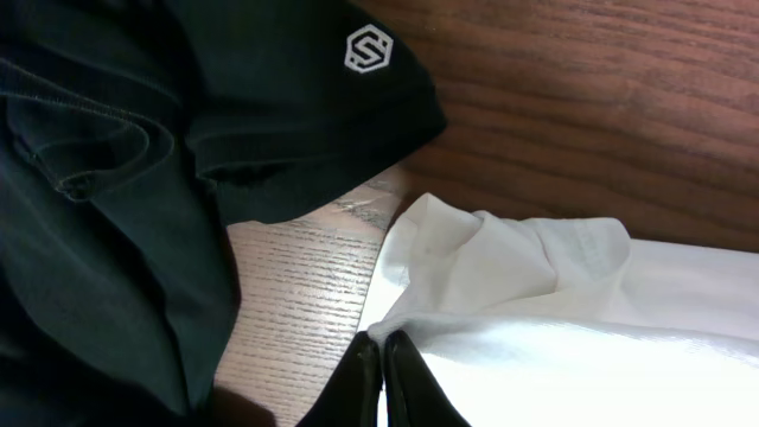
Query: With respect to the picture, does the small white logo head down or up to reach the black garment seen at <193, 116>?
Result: down
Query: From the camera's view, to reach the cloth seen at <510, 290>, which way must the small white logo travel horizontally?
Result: right
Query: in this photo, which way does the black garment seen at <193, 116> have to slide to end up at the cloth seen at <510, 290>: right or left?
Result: right
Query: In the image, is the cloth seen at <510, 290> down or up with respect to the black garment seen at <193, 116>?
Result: down
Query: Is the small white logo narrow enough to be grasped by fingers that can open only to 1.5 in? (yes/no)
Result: yes
